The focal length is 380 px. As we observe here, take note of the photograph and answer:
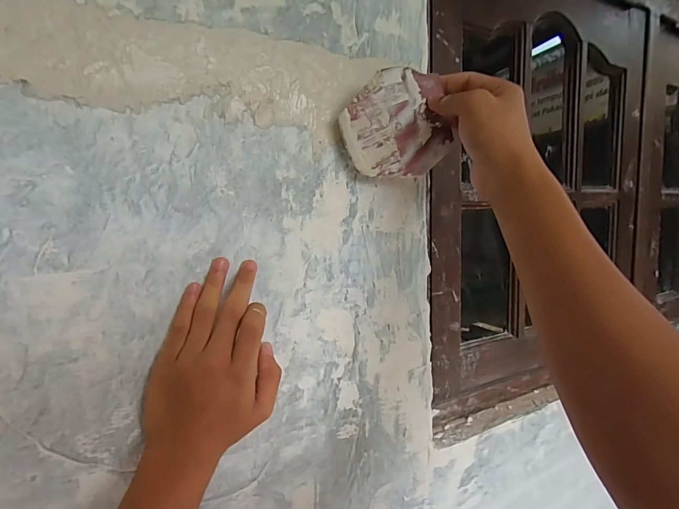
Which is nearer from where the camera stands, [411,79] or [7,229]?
[7,229]

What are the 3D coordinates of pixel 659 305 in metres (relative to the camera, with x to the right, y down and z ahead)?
(0.652, 0.104, 0.765)

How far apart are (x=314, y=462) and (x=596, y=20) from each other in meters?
0.760

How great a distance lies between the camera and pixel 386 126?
0.353m

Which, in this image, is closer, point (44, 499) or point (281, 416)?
point (44, 499)

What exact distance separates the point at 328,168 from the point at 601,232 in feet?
1.870

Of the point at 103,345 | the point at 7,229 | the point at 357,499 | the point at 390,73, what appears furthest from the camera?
the point at 357,499

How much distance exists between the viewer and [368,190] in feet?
1.275

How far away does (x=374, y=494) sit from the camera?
0.422 m

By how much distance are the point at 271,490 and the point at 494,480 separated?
332 millimetres

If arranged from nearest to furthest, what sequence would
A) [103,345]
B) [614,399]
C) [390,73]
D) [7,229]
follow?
[614,399] → [7,229] → [103,345] → [390,73]

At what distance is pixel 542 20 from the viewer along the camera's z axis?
1.808ft

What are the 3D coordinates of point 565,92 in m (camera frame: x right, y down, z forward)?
(0.366, -0.263, 0.608)

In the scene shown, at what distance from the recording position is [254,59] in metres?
0.320

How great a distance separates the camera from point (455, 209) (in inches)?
19.17

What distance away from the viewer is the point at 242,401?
30.0cm

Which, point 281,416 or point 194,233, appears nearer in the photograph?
point 194,233

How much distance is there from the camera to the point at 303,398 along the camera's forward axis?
37.2 cm

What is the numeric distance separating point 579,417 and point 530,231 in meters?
0.131

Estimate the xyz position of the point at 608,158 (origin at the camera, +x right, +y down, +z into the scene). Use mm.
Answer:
(472, -169, 658)

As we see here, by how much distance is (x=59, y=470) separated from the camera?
280mm

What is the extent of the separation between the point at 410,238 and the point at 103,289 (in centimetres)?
29.3

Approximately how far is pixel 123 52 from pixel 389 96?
216 mm
